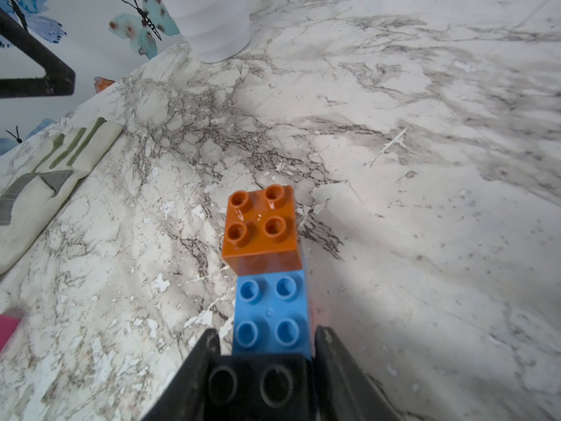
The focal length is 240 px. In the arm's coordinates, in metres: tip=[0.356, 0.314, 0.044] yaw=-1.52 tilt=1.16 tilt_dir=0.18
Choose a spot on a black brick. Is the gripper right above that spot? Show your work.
Black brick: pixel (259, 383)
Going straight down, the gripper lands at: (264, 343)
Gap right in the image ≈ 0.004 m
Gap up in the image ≈ -0.014 m
Image right, in the arm's axes = (cos(yaw), sin(yaw)) = (cos(-1.52), sin(-1.52)) = (0.051, -0.999)
Image up, in the arm's axes = (-sin(yaw), cos(yaw)) = (0.999, 0.051)
Move = gap right · image right + gap up · image up = 0.004 · (0.051, -0.999) + (-0.014) · (0.999, 0.051) = (-0.014, -0.005) m
Goal = tip + move = (0.356, 0.314) + (-0.014, -0.005) = (0.342, 0.309) m
Length of the move = √((-0.014)² + (-0.005)²) = 0.015 m
Lined up (within 0.02 m)? 0.015 < 0.02, so yes
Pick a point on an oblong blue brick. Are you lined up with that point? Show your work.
Oblong blue brick: pixel (270, 310)
Going straight down, the gripper lands at: (264, 343)
Gap right in the image ≈ 0.006 m
Gap up in the image ≈ 0.007 m
Image right, in the arm's axes = (cos(yaw), sin(yaw)) = (cos(-1.52), sin(-1.52)) = (0.051, -0.999)
Image up, in the arm's axes = (-sin(yaw), cos(yaw)) = (0.999, 0.051)
Move = gap right · image right + gap up · image up = 0.006 · (0.051, -0.999) + 0.007 · (0.999, 0.051) = (0.007, -0.006) m
Goal = tip + move = (0.356, 0.314) + (0.007, -0.006) = (0.363, 0.308) m
Length of the move = √(0.007² + (-0.006)²) = 0.009 m
Lined up (within 0.02 m)? 0.009 < 0.02, so yes
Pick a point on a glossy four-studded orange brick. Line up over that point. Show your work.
Glossy four-studded orange brick: pixel (261, 225)
Going straight down, the gripper lands at: (264, 343)
Gap right in the image ≈ 0.007 m
Gap up in the image ≈ 0.032 m
Image right, in the arm's axes = (cos(yaw), sin(yaw)) = (cos(-1.52), sin(-1.52)) = (0.051, -0.999)
Image up, in the arm's axes = (-sin(yaw), cos(yaw)) = (0.999, 0.051)
Move = gap right · image right + gap up · image up = 0.007 · (0.051, -0.999) + 0.032 · (0.999, 0.051) = (0.032, -0.005) m
Goal = tip + move = (0.356, 0.314) + (0.032, -0.005) = (0.388, 0.309) m
Length of the move = √(0.032² + (-0.005)²) = 0.032 m
Lined up to begin with (within 0.02 m)? 0.032 ≥ 0.02, so no
